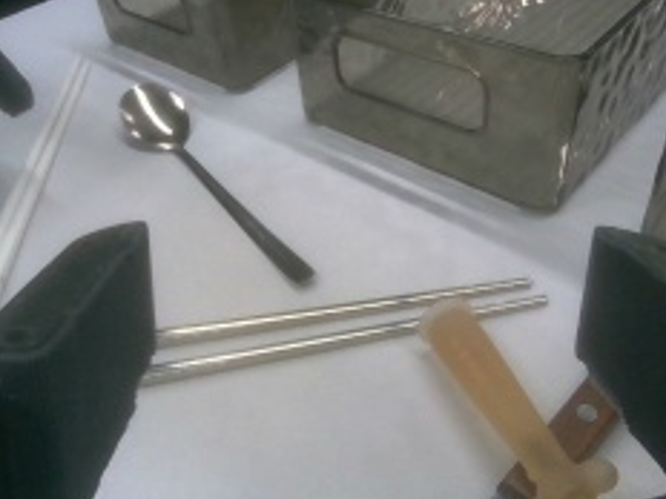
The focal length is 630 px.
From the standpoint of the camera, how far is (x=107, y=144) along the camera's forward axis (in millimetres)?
351

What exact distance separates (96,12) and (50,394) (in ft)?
1.65

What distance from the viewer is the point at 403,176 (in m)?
0.31

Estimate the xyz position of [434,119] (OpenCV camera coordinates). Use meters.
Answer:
(0.046, -0.060, 0.284)

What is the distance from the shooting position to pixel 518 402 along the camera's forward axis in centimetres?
19.2

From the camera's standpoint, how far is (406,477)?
19.7cm

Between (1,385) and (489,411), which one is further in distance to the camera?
(489,411)

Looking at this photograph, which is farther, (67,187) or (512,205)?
(67,187)

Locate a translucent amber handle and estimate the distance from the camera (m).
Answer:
(503, 397), 0.194 m

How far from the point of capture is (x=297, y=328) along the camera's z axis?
24.4cm

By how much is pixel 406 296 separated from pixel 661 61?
0.588 feet

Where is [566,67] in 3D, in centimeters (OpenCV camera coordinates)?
(8.5, -6.6, 22.6)

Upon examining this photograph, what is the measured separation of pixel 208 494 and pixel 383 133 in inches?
7.45

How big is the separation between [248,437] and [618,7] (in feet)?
1.23

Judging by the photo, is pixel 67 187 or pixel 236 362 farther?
pixel 67 187

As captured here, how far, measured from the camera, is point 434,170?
0.30 m

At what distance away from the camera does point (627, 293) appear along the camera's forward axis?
91 mm

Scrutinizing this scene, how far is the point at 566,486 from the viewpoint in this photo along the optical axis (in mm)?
170
